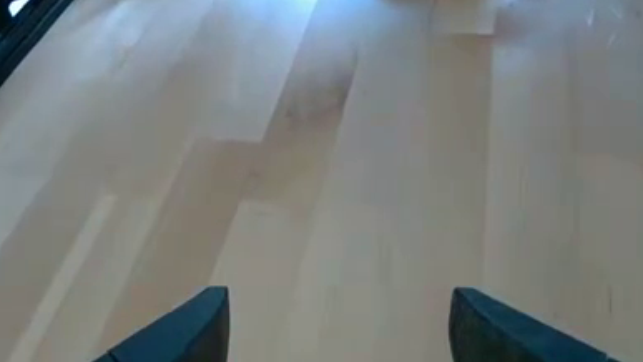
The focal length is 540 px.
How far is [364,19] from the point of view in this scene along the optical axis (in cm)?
43.1

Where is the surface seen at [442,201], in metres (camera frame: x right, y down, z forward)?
(0.068, 0.012, 0.305)

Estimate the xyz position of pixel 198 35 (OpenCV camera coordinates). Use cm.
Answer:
(-10.1, -11.8, 44.4)

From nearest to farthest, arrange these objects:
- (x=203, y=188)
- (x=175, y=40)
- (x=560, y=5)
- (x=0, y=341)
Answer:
(x=0, y=341) → (x=203, y=188) → (x=560, y=5) → (x=175, y=40)

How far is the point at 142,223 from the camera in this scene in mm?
320

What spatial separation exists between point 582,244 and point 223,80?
10.35 inches

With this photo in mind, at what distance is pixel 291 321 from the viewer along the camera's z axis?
0.875ft

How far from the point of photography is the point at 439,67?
1.254 feet

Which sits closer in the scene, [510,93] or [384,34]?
[510,93]

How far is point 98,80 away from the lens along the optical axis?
0.421 m

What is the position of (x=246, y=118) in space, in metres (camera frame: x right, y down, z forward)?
(-0.052, -0.042, 0.371)

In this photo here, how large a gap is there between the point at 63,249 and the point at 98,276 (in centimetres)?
3.5

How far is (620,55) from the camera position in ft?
1.203

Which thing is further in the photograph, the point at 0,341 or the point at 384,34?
the point at 384,34

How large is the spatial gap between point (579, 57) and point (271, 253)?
0.245 m

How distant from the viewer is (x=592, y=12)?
1.316 feet

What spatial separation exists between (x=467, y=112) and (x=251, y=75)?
0.157m

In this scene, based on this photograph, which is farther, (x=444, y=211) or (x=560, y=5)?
(x=560, y=5)

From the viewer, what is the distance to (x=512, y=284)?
0.267m

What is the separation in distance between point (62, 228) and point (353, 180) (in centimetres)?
18.2

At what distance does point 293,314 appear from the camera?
26.9 centimetres

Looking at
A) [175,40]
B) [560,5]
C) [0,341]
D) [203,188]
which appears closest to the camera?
[0,341]

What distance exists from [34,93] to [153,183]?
0.528ft
